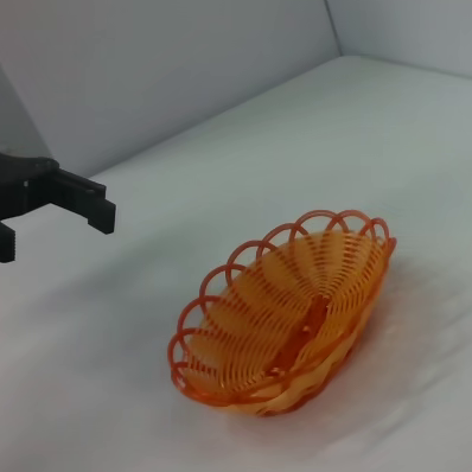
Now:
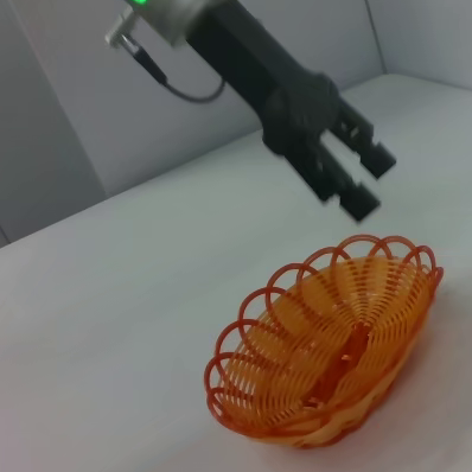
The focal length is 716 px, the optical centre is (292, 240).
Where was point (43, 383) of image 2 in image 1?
[8, 368]
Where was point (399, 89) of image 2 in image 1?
[354, 70]
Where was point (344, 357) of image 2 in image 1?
[304, 329]
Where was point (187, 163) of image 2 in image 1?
[147, 148]
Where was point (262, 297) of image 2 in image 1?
[223, 274]
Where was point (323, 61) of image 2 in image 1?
[279, 44]
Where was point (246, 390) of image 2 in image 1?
[209, 364]
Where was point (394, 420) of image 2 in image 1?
[351, 385]
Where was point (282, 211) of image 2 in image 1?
[242, 193]
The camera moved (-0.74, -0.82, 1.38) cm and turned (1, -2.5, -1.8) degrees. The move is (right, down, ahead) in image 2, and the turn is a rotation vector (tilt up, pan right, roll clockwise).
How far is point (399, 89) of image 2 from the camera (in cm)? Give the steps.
Same point in image 1: (354, 70)
Lens distortion: small
Without the rotation = (354, 70) rotated by (-1, 2.5, 1.8) degrees = (390, 85)
Parallax in x = 390 − 399 = -9 px, too small to triangulate
Estimated depth ≈ 95.0 cm
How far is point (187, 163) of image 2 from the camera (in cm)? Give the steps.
Same point in image 1: (147, 148)
Lens distortion: small
Without the rotation = (147, 148) rotated by (-1, 2.5, 1.8) degrees = (182, 157)
Parallax in y = 157 − 163 = -6 px, too small to triangulate
Estimated depth ≈ 98.0 cm
